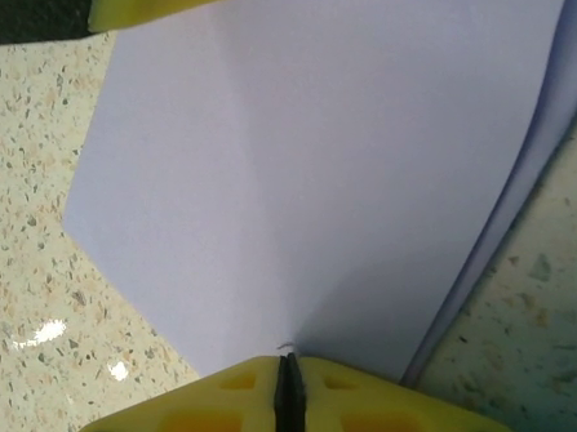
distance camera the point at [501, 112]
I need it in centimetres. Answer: 7.3 cm
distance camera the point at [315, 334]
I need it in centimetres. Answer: 9.4 cm
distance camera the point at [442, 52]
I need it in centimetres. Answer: 7.7 cm
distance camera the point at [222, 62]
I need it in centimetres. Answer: 10.2 cm
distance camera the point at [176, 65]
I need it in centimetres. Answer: 10.9 cm
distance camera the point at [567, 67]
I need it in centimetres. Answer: 6.7 cm
